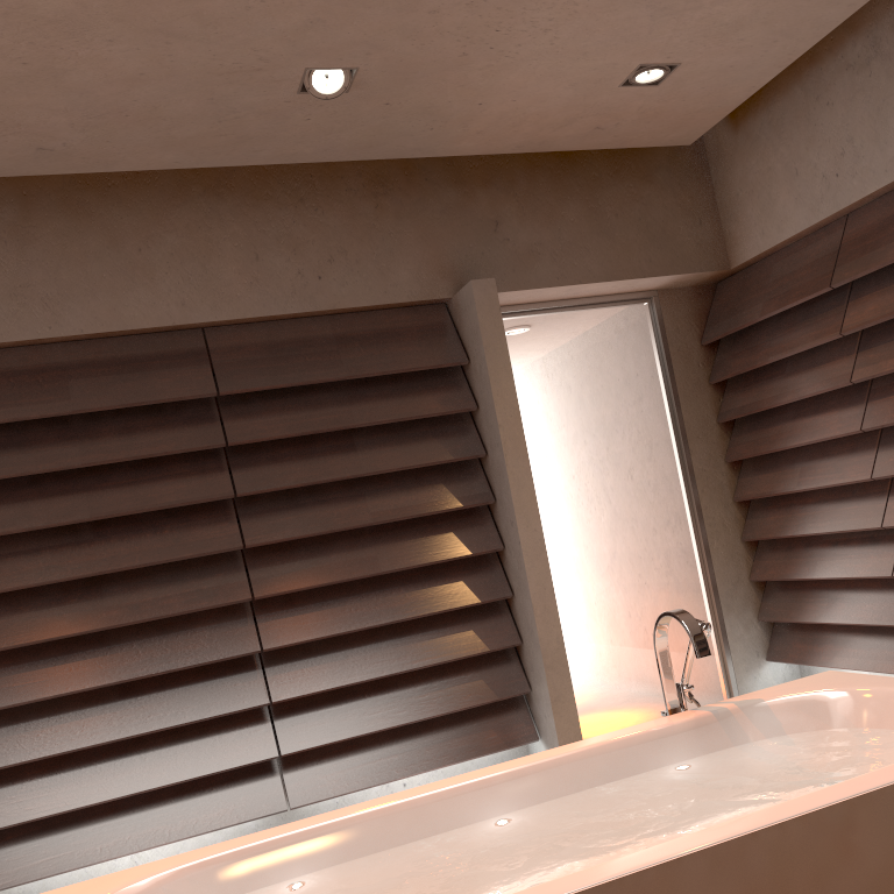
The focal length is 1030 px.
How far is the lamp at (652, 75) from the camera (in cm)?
363.2
